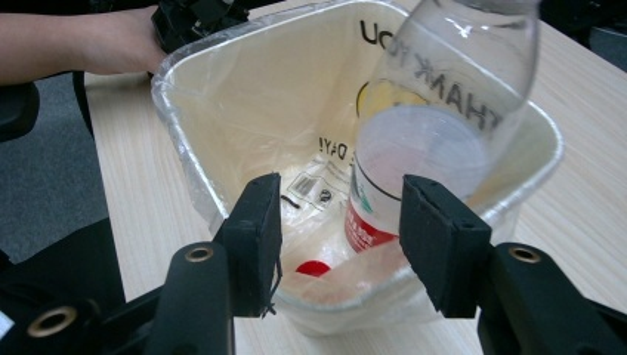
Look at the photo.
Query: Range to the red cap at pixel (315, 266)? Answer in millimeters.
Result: 245 millimeters
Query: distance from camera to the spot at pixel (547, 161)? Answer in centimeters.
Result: 14.3 centimeters
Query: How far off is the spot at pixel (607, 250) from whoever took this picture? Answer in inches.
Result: 10.6 inches
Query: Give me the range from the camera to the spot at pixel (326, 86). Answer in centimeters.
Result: 25.4 centimeters
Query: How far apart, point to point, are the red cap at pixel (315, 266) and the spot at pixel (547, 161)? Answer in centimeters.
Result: 16.4 centimeters
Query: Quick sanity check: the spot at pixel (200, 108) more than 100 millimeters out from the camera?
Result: yes
